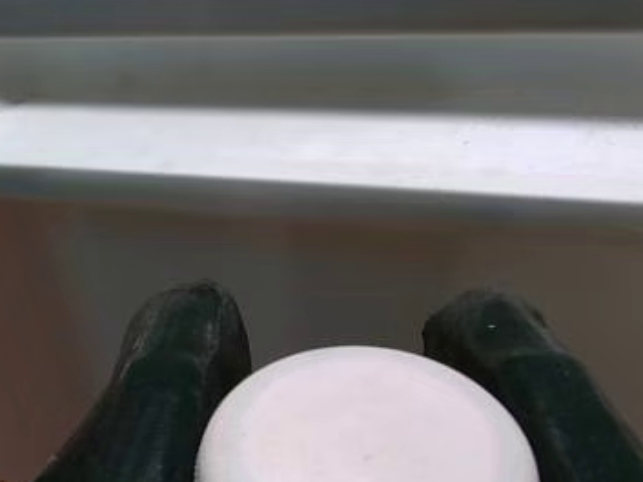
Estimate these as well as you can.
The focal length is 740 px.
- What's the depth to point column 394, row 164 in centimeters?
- 17.9 centimeters or so.
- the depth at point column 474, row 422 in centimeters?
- Approximately 6.6 centimeters.
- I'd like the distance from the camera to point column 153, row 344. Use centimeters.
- The camera is 7.6 centimeters from point column 153, row 344.
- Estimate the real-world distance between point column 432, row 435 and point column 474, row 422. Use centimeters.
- Estimated: 0.4 centimeters.
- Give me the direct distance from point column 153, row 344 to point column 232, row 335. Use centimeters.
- Best guess: 1.1 centimeters.
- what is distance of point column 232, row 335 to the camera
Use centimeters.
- About 8.5 centimeters from the camera.
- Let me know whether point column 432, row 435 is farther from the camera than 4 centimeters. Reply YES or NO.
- YES
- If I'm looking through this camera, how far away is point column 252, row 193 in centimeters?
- About 18.0 centimeters.
